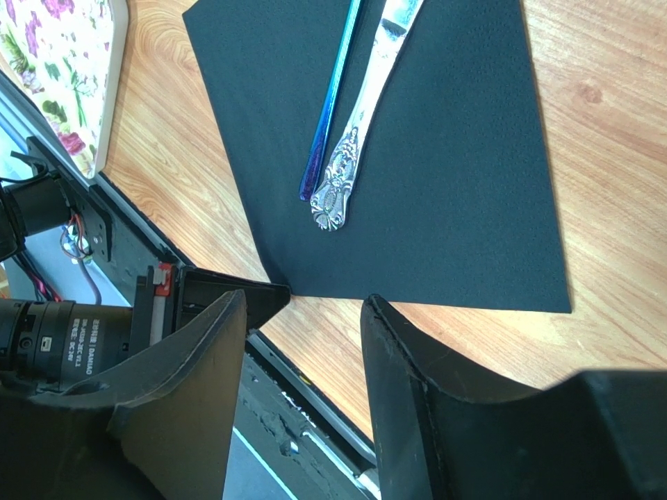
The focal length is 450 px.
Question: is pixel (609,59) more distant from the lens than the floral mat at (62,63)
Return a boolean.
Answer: False

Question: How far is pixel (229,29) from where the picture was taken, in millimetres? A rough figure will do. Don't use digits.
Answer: Two hundred sixty-two millimetres.

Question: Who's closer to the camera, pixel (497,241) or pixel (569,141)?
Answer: Pixel (569,141).

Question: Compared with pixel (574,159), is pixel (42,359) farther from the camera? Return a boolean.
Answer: True

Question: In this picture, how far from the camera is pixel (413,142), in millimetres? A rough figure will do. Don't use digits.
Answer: Two hundred thirteen millimetres.

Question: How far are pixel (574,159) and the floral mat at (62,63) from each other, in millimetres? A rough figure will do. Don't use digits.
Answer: Four hundred fifty-two millimetres.

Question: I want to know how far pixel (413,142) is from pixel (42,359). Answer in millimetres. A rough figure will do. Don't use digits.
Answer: Two hundred seventeen millimetres.

